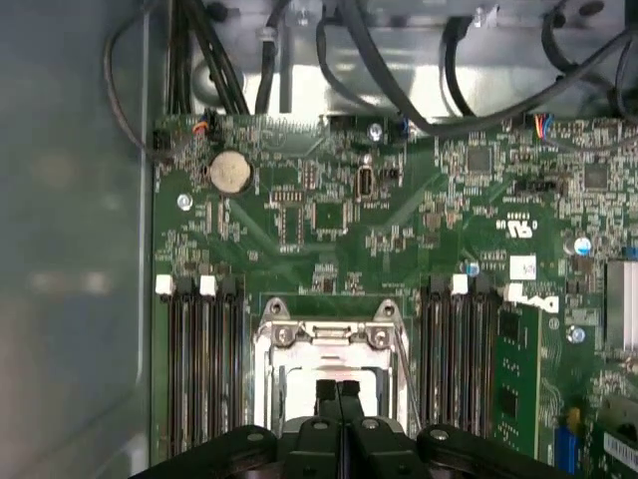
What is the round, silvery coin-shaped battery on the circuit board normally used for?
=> Keeping the clock and settings powered
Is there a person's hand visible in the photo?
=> No, no person's hand can be seen.
How far does the camera sit from the spot located at (300, 340) (centimetres)? Format: JSON
=> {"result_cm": 19.1}
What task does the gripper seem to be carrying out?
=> It seems to be working at the processor socket on a computer's circuit board.
